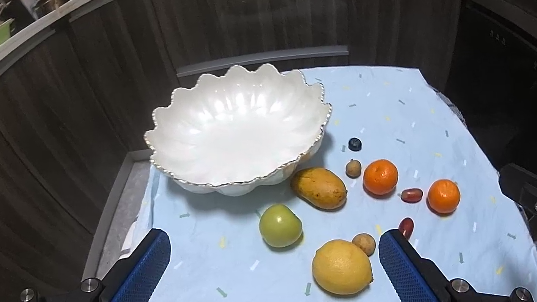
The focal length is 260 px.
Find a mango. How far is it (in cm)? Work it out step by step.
Pixel: (319, 188)
Opposite edges: (309, 204), (330, 171)
Apparent span = sqrt((330 - 309)^2 + (204 - 171)^2) = 39 px
Actual span ≈ 4.9 cm
Distance from the camera = focal length * actual span / apparent span = 260 * 4.9 / 39 = 32.7 cm
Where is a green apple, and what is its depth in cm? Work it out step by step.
Pixel: (280, 226)
Opposite edges: (263, 212), (295, 243)
Apparent span = sqrt((295 - 263)^2 + (243 - 212)^2) = 45 px
Actual span ≈ 5.0 cm
Distance from the camera = focal length * actual span / apparent span = 260 * 5.0 / 45 = 28.9 cm
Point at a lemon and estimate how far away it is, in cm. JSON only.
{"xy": [342, 267], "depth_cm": 22.1}
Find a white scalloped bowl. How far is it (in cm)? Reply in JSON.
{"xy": [235, 137], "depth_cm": 43.5}
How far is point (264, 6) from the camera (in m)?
0.67
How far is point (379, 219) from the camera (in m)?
0.30
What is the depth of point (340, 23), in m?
0.72
